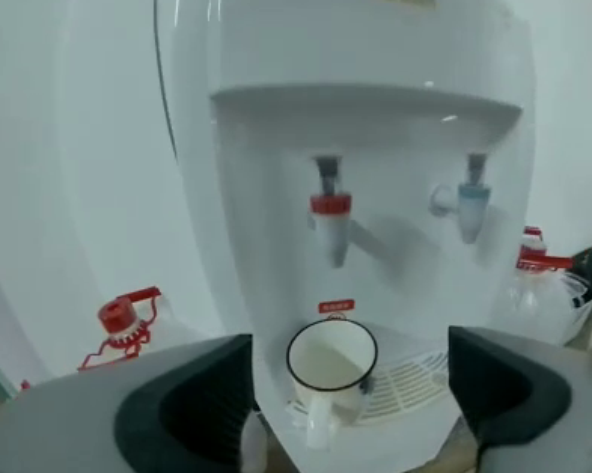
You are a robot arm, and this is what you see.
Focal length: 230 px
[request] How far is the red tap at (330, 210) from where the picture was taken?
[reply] 12.4 centimeters
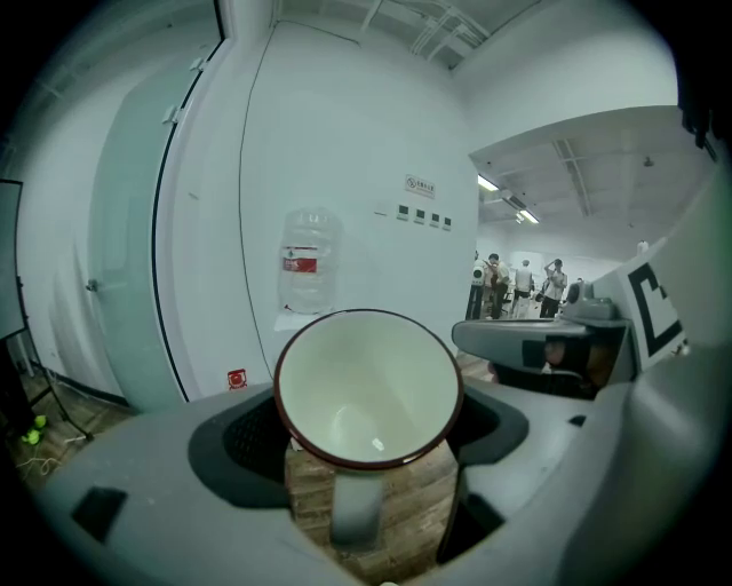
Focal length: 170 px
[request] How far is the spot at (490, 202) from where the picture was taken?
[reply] 342.7 centimeters
